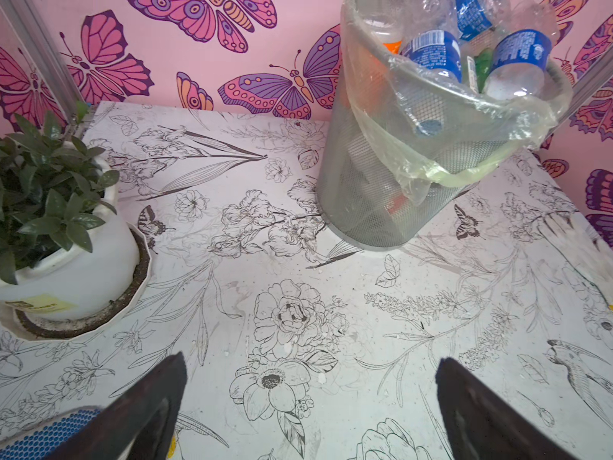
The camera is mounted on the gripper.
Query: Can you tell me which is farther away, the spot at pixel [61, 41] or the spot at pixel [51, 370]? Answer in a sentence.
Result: Between the spot at pixel [61, 41] and the spot at pixel [51, 370], the one lying at greater depth is the spot at pixel [61, 41].
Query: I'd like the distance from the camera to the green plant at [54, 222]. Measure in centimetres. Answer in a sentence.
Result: The green plant at [54, 222] is at a depth of 21 cm.
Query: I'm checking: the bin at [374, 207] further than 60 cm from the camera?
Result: Nope
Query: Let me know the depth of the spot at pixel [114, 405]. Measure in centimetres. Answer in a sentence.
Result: The spot at pixel [114, 405] lies at roughly 7 cm from the camera.
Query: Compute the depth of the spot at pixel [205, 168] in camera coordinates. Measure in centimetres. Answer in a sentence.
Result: The z-distance from the camera to the spot at pixel [205, 168] is 50 cm.
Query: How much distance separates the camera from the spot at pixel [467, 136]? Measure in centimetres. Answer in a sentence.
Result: The spot at pixel [467, 136] is at a depth of 23 cm.
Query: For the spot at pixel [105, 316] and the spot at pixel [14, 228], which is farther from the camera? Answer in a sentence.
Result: Of the spot at pixel [105, 316] and the spot at pixel [14, 228], the more remote from the camera is the spot at pixel [105, 316].
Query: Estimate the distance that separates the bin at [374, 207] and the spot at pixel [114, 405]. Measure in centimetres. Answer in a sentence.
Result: The 3D distance between the bin at [374, 207] and the spot at pixel [114, 405] comes to 35 cm.
